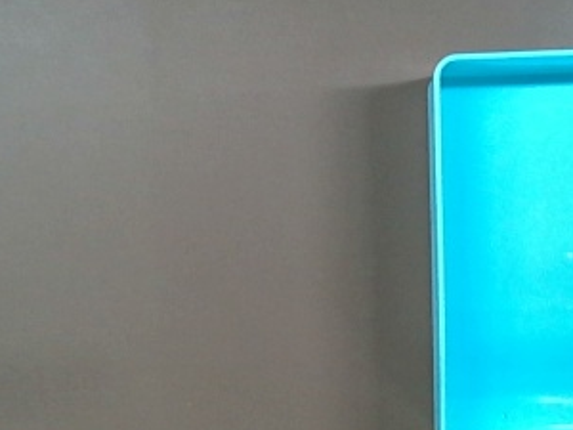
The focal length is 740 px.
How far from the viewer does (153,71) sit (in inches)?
23.09

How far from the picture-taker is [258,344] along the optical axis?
615mm

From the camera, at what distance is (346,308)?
60.6 cm

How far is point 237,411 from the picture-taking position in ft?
2.050

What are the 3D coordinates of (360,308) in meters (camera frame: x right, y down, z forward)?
(0.061, 0.077, 0.605)

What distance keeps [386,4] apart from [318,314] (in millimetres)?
253

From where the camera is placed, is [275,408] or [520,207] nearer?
[520,207]

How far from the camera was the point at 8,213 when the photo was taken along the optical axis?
0.611 m

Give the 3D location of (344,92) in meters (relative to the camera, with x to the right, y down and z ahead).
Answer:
(0.046, -0.096, 0.580)

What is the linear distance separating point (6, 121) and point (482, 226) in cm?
38.9

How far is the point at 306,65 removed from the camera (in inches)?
22.79

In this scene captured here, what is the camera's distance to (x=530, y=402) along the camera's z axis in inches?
23.87

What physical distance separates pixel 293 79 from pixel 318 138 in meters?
0.050

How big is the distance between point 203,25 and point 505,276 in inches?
12.29

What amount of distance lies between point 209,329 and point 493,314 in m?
0.234

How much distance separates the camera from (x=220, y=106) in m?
0.588

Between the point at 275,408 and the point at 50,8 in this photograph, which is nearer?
the point at 50,8

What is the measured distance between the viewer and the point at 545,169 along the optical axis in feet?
1.892

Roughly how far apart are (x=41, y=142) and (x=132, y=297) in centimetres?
14.5

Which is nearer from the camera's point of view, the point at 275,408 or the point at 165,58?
the point at 165,58

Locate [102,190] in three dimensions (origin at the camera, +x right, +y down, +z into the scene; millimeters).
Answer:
(-148, -20, 603)
